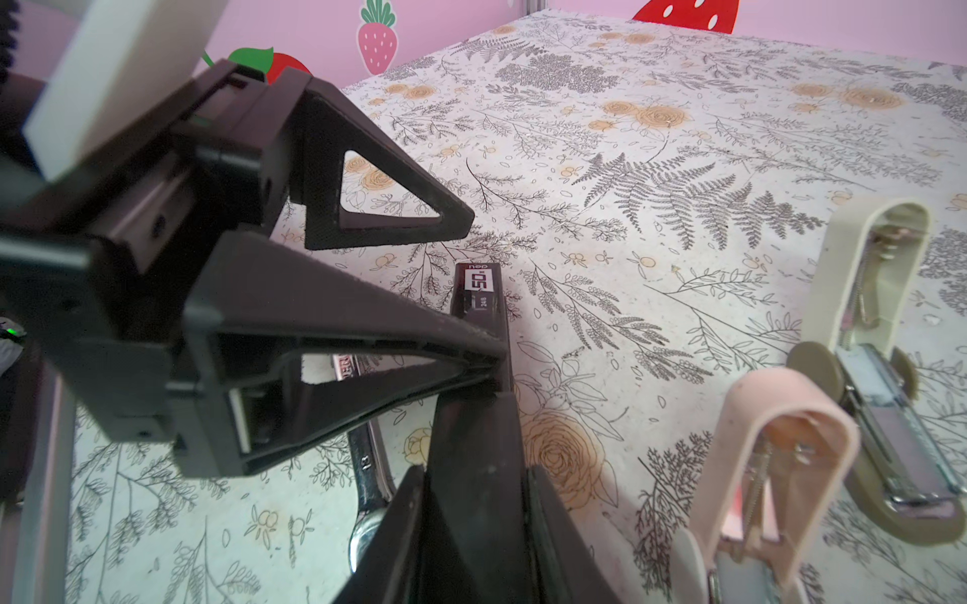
Input: In gripper terms, how much left/right and up/down until the tool tip points at the stapler at (783, 447)?
Output: right: 8.0 cm / up: 1.5 cm
Input: How far back from the lens is the stapler at (783, 447)?
Output: approximately 8.7 cm
